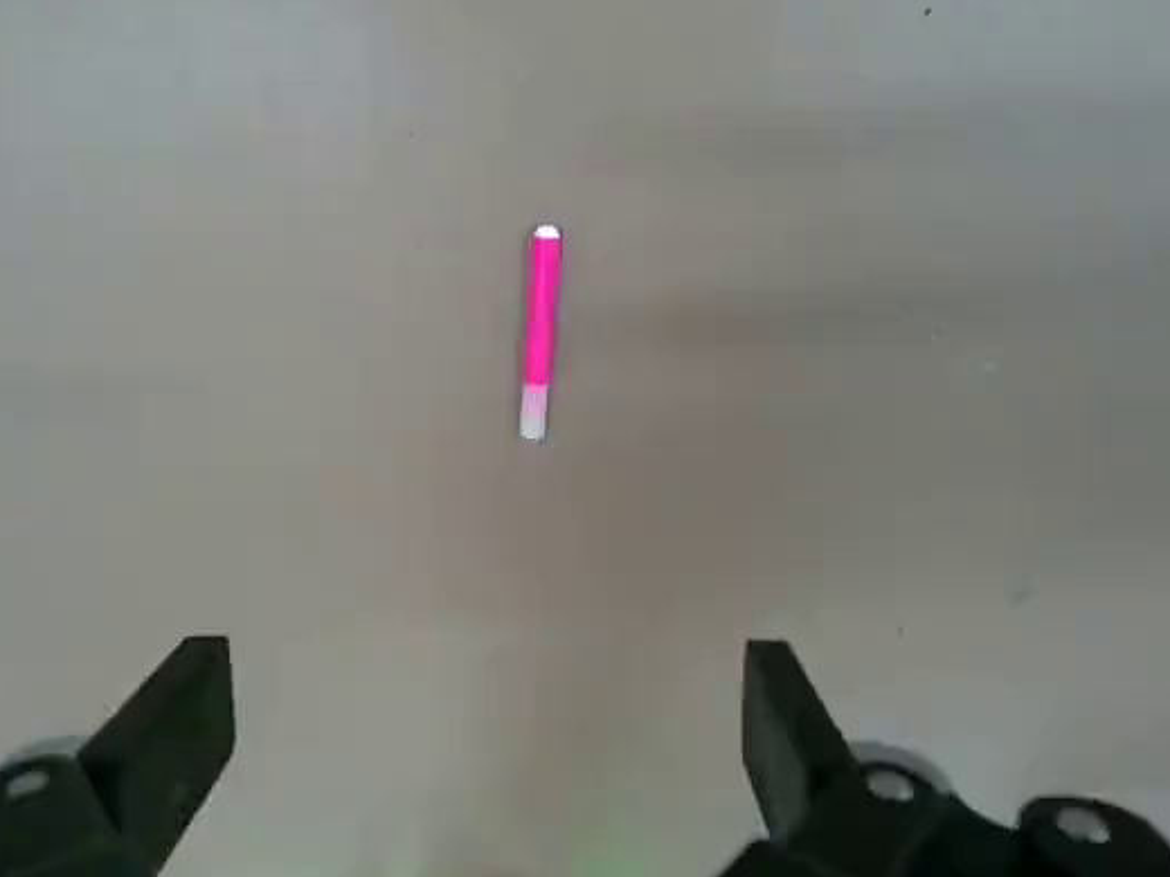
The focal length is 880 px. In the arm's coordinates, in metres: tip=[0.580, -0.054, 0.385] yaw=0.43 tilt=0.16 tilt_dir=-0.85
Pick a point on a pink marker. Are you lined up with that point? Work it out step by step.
Pink marker: pixel (543, 288)
Where the gripper would land: (507, 277)
Gap right in the picture ~ 0.022 m
Gap up in the picture ~ -0.006 m
Picture right, in the arm's axes = (cos(yaw), sin(yaw)) = (cos(0.43), sin(0.43)) = (0.909, 0.417)
Picture up, in the arm's axes = (-sin(yaw), cos(yaw)) = (-0.417, 0.909)
Move = gap right * picture right + gap up * picture up = 0.022 * (0.909, 0.417) + (-0.006) * (-0.417, 0.909) = (0.022, 0.004) m
Target = tip + move = (0.580, -0.054) + (0.022, 0.004) = (0.602, -0.050) m
Distance to move = sqrt(0.022**2 + 0.004**2) = 0.022 m
Lined up (within 0.02 m)? 0.022 >= 0.02, so no
